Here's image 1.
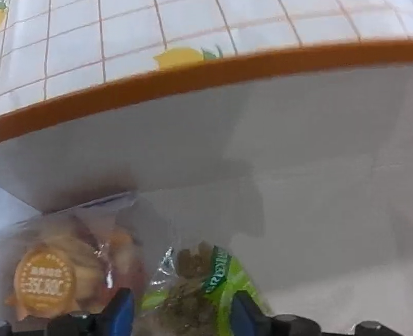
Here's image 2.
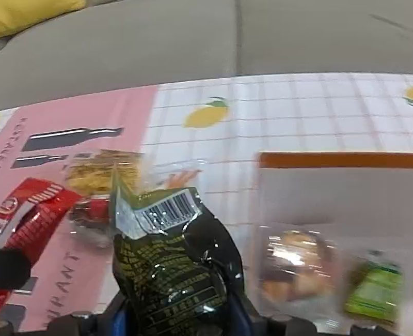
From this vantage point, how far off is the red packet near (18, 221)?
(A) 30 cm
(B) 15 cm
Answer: B
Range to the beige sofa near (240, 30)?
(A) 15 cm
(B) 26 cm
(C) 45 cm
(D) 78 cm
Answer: D
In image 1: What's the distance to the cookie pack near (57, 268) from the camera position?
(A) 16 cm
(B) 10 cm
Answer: A
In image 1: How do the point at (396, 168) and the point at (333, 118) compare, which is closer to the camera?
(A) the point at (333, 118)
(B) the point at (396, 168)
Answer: A
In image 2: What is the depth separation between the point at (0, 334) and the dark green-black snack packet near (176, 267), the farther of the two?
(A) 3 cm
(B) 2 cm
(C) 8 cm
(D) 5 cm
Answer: D
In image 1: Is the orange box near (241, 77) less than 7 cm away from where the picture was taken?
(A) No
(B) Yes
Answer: A
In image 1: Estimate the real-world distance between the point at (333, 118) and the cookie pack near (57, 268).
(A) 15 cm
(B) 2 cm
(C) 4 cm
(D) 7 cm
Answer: A
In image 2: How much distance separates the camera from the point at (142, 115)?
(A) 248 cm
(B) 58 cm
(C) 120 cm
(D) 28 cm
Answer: B
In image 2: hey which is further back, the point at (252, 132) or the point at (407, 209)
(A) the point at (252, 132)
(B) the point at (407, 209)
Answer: A
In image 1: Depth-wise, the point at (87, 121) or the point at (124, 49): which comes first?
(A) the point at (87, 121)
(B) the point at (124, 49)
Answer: A
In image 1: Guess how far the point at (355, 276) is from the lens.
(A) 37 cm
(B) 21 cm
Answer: B
